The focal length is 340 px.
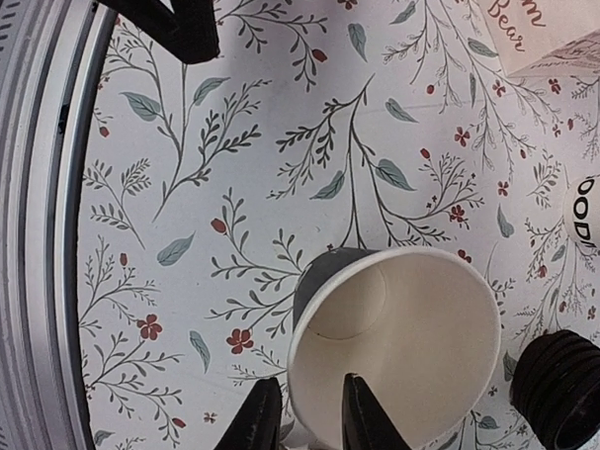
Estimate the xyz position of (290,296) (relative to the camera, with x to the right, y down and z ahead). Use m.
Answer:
(-0.006, 0.046, 0.216)

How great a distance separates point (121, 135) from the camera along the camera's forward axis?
0.650 ft

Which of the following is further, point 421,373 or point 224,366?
point 224,366

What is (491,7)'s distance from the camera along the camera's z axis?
0.678 feet

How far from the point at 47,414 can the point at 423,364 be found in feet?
0.96

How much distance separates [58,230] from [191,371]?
0.446ft

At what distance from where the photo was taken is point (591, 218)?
0.20 m

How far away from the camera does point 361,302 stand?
22.2 centimetres

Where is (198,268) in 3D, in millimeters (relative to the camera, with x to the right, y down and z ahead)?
(-65, 28, 209)

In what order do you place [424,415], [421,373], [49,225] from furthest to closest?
[49,225] > [421,373] > [424,415]

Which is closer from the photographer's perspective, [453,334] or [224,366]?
[453,334]

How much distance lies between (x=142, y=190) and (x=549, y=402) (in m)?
0.33

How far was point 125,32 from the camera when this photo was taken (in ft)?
0.63

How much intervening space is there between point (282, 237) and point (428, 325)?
10.4cm

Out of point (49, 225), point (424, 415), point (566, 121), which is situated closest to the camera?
point (424, 415)

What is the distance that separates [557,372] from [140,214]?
0.32 metres

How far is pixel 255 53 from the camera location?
20.5cm

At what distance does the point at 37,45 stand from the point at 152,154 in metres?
0.15

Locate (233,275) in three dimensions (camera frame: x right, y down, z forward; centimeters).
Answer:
(-4.2, 3.2, 21.2)

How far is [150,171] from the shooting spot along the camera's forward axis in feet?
0.66

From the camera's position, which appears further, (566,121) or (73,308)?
(566,121)

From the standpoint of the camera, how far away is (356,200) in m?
0.22

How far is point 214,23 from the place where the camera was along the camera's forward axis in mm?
94
